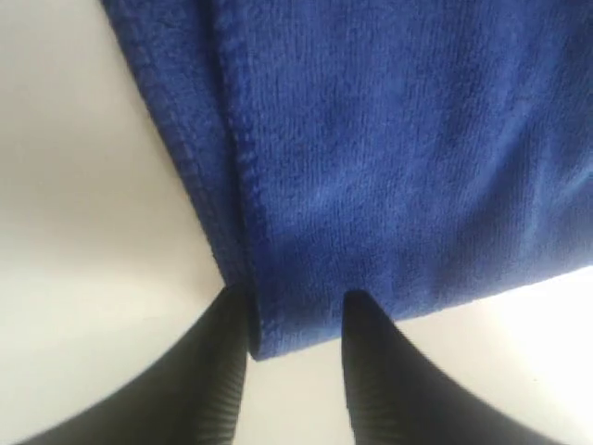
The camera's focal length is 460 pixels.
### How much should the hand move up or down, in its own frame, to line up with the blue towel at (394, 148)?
1.7 inches up

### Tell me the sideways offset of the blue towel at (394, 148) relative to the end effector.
1.1 inches to the right

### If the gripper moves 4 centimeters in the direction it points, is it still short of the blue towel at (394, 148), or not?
no

